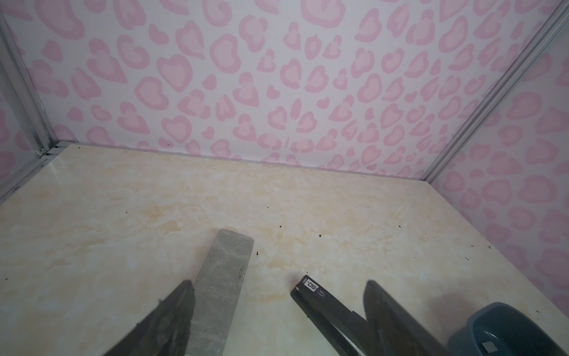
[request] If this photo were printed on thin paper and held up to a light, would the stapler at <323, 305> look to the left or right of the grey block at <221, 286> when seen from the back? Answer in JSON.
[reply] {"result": "left"}
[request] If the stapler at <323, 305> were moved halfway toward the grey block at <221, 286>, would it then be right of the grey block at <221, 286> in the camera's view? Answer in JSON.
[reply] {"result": "yes"}
